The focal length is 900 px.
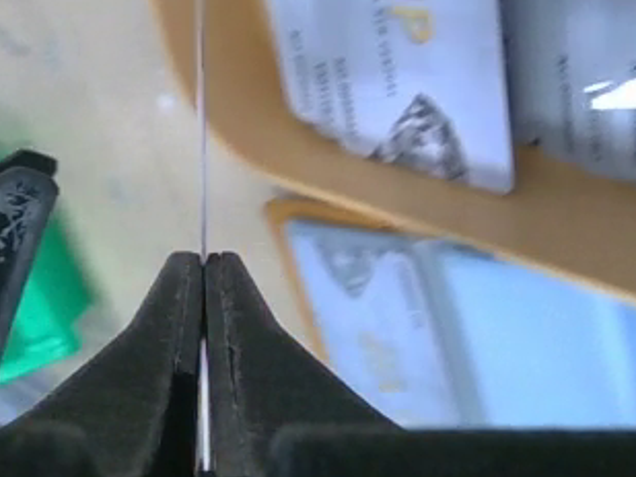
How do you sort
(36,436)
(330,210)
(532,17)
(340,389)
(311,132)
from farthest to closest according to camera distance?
(330,210), (311,132), (532,17), (340,389), (36,436)

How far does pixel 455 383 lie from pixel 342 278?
1.96 inches

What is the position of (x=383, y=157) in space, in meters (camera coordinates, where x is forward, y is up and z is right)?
(0.238, 0.022, 0.017)

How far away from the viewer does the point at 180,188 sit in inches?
14.73

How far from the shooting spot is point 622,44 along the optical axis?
0.627 feet

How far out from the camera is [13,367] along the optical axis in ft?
1.609

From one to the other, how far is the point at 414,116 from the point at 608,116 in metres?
0.044

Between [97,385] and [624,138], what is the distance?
15.0 centimetres

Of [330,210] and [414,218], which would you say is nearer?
[414,218]

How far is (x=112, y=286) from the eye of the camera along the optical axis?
1.573ft

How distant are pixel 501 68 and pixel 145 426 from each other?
0.142 m

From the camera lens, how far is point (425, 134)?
22.3 centimetres

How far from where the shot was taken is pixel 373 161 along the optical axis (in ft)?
0.790

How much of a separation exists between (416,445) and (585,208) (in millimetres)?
181

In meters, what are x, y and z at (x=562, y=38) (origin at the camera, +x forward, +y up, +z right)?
(0.201, 0.044, 0.053)

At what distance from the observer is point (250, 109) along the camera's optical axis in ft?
0.853

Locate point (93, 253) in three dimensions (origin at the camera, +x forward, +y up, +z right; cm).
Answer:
(47.6, -0.8, -12.2)

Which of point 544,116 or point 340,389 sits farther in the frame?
point 544,116

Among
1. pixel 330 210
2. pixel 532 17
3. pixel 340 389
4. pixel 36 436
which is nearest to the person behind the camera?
pixel 36 436

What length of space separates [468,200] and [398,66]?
3.6 centimetres

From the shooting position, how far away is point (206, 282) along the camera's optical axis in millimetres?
125

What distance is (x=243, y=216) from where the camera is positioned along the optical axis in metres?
0.351
